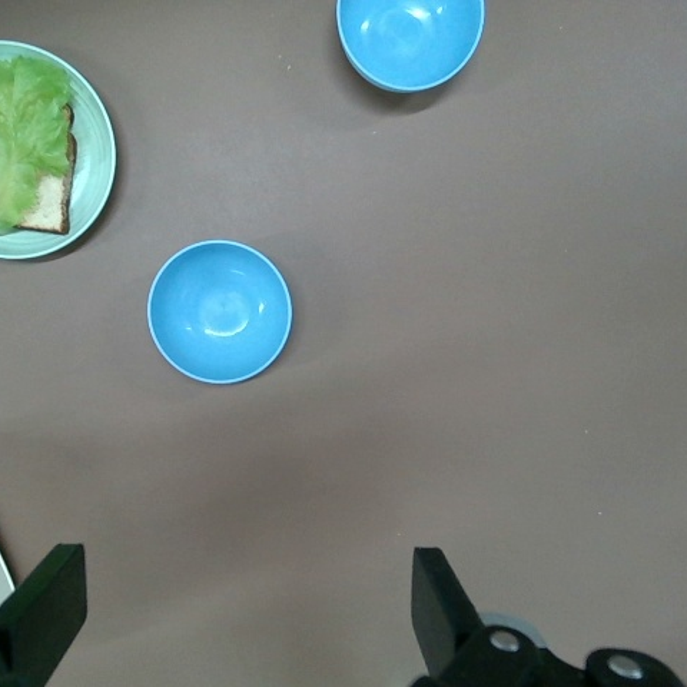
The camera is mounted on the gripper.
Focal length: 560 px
Query: What is the up/down distance the TCP must travel in the tool frame to align with the blue bowl at 219,301?
A: 0.08 metres up
B: 0.08 metres down
Result: A
Query: How far must the jaws travel forward to reach the level of the blue bowl at 219,301?
A: 0.24 metres
B: 0.69 metres
C: 0.40 metres
D: 1.17 metres
Result: C
Query: lateral offset of the blue bowl at 219,301 from the gripper fingers?
A: 0.06 metres to the left
B: 0.06 metres to the right
Result: A
